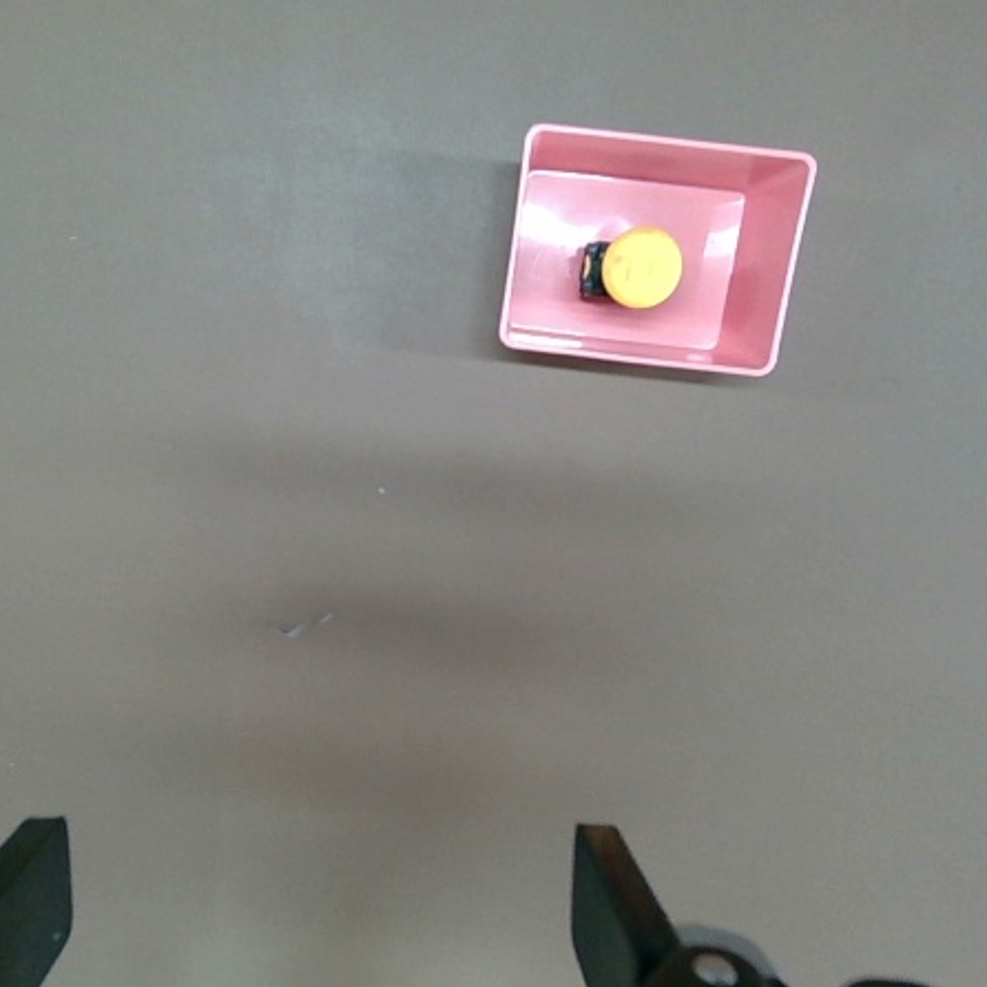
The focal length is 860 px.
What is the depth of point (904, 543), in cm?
53.7
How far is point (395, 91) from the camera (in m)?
0.48
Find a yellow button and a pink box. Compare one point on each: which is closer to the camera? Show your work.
Yellow button: pixel (642, 255), depth ~ 41.7 cm
Pink box: pixel (731, 204), depth ~ 48.7 cm
Compare the depths: 41.7 < 48.7
Closer: yellow button
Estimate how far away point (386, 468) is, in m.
0.54
